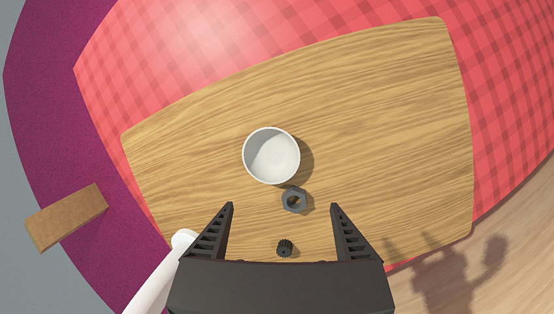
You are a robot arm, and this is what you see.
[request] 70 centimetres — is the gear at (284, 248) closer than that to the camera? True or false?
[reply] true
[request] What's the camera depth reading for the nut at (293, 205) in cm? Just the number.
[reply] 36.9
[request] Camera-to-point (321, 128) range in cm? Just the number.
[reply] 33.7
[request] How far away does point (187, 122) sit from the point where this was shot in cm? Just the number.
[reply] 37.3
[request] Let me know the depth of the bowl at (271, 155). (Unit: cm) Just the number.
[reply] 35.8
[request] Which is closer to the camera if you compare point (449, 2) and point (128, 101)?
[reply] point (449, 2)
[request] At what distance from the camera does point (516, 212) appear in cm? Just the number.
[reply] 35.8
